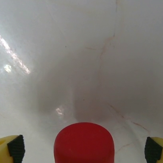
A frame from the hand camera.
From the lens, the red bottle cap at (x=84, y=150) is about 9 cm away.
